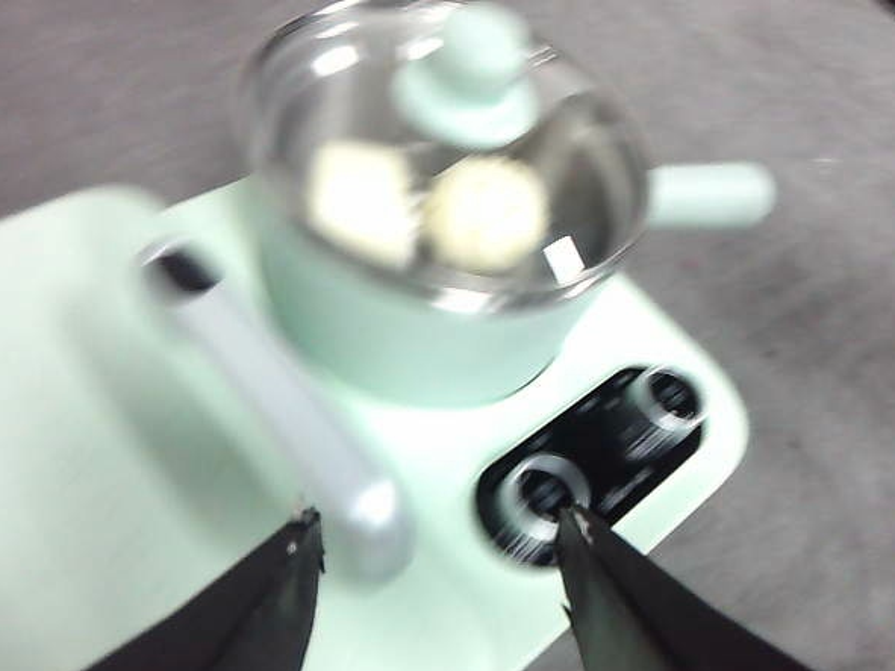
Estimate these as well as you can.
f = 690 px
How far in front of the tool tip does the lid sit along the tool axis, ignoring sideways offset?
8.0 inches
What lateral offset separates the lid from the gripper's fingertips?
0.3 inches left
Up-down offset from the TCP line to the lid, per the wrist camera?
1.3 inches up
